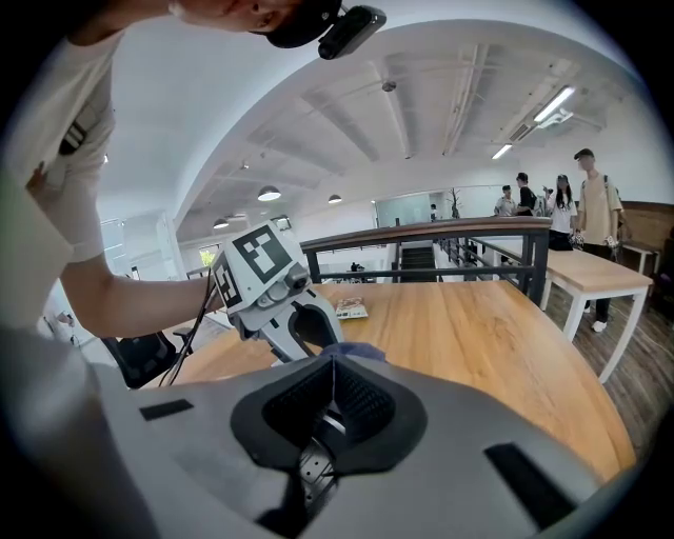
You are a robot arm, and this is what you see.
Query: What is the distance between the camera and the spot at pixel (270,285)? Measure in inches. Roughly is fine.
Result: 6 inches
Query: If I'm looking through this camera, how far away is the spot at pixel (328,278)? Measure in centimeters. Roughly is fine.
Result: 102 centimeters
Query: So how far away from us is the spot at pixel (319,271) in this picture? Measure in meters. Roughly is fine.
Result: 1.05 meters
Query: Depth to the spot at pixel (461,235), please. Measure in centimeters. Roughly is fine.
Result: 57 centimeters
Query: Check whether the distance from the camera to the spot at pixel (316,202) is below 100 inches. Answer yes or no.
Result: No
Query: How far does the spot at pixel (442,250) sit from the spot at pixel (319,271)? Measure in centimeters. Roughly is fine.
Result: 423 centimeters
